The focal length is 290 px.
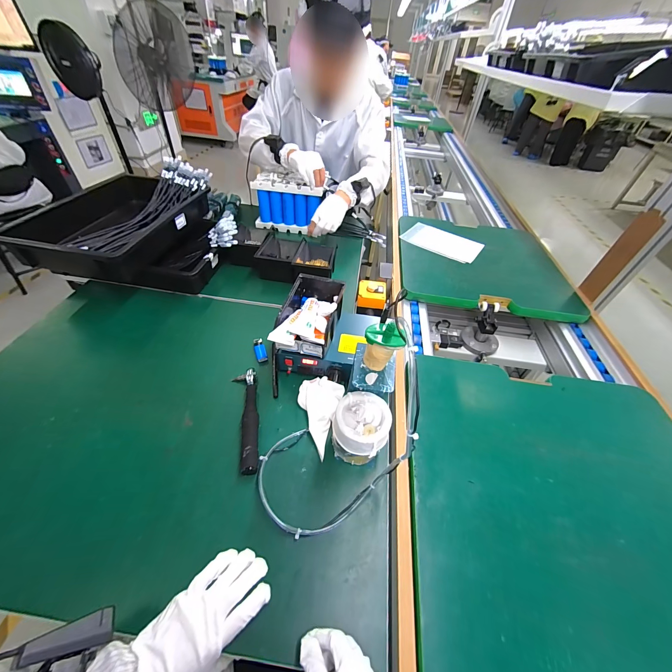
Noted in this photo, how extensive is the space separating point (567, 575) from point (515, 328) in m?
0.693

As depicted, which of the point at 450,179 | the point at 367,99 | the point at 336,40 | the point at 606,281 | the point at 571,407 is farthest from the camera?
the point at 450,179

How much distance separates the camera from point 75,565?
0.387 meters

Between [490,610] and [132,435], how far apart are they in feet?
1.873

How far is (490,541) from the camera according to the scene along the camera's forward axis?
14.96 inches

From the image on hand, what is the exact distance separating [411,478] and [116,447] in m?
0.481

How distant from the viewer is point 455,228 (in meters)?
1.115

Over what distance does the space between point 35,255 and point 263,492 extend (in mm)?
769

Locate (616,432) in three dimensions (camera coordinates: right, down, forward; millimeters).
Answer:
(489, 167, 506)

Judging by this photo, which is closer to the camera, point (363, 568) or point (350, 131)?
point (363, 568)

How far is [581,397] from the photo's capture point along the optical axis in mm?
554

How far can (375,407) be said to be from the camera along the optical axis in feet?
1.551

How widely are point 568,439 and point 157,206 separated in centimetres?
115.2

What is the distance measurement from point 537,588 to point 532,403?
29.8cm

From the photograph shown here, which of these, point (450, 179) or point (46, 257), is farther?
point (450, 179)

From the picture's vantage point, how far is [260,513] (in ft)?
1.389

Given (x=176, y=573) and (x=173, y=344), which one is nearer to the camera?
(x=176, y=573)

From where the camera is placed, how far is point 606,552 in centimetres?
38.0

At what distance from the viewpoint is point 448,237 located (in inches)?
39.18

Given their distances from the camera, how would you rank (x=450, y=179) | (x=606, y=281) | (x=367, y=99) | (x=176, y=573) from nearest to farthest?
(x=176, y=573), (x=606, y=281), (x=367, y=99), (x=450, y=179)

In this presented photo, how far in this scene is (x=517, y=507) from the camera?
410mm

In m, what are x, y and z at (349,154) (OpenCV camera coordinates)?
(0.051, -0.695, 1.111)

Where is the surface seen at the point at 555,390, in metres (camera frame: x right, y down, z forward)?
(0.432, 0.107, 0.570)
